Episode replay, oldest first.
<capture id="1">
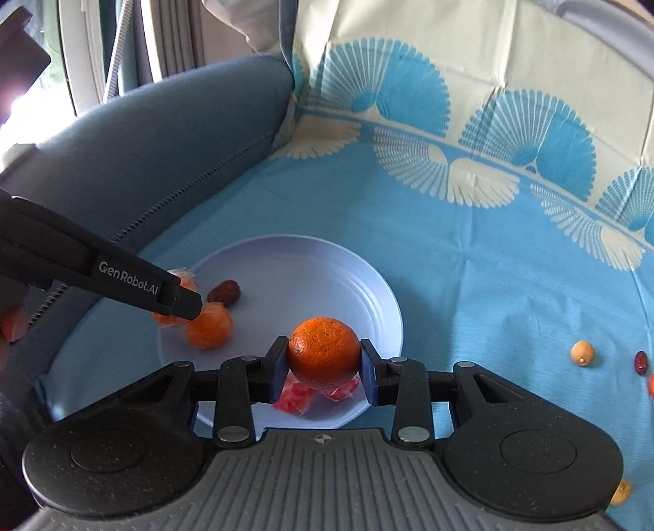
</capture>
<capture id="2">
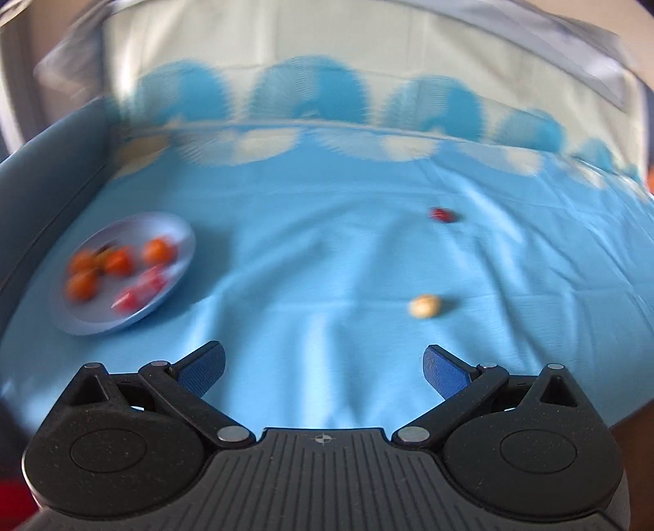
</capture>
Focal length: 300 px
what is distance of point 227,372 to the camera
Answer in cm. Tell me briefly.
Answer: 25.0 cm from the camera.
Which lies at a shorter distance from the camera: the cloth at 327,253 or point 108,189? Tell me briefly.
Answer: The cloth at 327,253, it seems.
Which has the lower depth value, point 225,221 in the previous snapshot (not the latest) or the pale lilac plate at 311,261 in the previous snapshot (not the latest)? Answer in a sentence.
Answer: The pale lilac plate at 311,261 in the previous snapshot (not the latest) is closest.
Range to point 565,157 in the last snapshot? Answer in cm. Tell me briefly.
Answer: Depth: 62.4 cm.
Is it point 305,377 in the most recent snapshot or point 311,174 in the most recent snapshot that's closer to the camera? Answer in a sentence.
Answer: The closer one is point 305,377 in the most recent snapshot.
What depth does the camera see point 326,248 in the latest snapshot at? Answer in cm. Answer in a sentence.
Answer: That's 36.8 cm.
